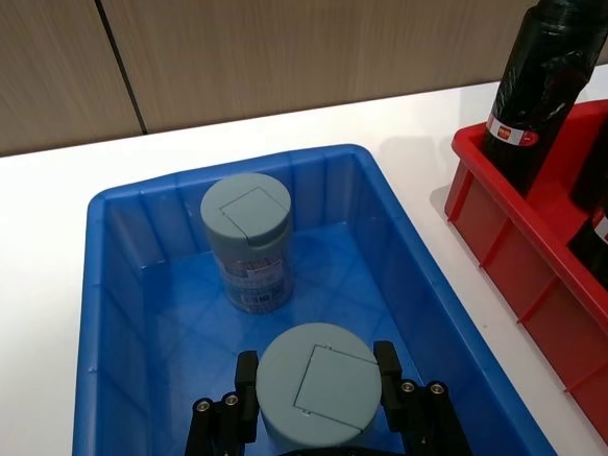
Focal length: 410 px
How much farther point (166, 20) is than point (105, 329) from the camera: 5.6 in.
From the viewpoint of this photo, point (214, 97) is 15.2 in away.
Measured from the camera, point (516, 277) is 10.2 in away.
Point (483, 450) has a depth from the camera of 7.1 in.
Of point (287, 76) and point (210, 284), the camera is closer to point (210, 284).
